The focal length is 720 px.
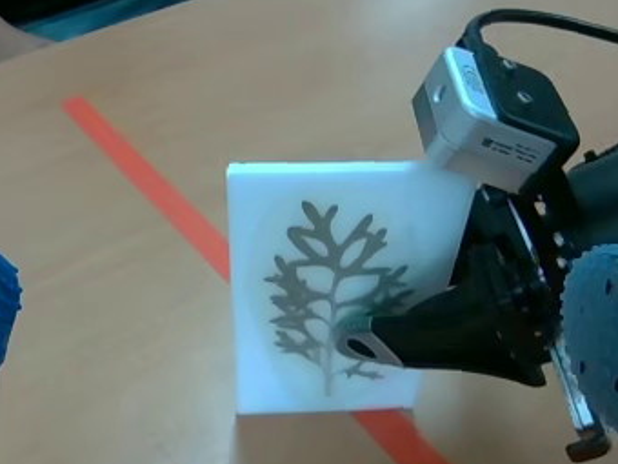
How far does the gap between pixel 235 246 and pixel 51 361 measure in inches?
6.29

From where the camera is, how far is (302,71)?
23.59 inches

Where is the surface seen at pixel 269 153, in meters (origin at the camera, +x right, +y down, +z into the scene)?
(-0.029, -0.056, 0.516)

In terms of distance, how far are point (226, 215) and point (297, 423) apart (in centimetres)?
16.0

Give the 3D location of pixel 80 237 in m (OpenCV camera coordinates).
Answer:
(-0.146, 0.004, 0.444)

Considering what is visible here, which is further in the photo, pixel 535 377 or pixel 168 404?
pixel 168 404

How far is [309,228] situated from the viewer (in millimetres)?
275

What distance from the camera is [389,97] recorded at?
573 mm

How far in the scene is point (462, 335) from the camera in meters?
0.272

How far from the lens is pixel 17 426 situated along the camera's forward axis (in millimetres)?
344

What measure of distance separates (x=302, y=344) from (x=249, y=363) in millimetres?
26

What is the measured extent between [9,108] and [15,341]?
24.3 cm

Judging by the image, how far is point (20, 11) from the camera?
2.936 feet

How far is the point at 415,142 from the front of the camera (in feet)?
1.738

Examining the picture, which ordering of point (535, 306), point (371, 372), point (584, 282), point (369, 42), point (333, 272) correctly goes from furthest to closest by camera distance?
1. point (369, 42)
2. point (371, 372)
3. point (333, 272)
4. point (535, 306)
5. point (584, 282)

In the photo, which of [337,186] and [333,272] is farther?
[333,272]

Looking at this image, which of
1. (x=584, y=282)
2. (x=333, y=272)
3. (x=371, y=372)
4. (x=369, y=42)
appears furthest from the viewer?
(x=369, y=42)

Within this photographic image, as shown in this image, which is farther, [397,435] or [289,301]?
[397,435]

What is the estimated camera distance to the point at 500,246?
26.9 centimetres

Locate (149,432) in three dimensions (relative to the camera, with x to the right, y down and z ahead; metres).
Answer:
(-0.079, 0.099, 0.345)

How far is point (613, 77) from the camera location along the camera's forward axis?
601 mm

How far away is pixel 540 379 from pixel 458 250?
5.7 centimetres

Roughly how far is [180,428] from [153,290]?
0.095m
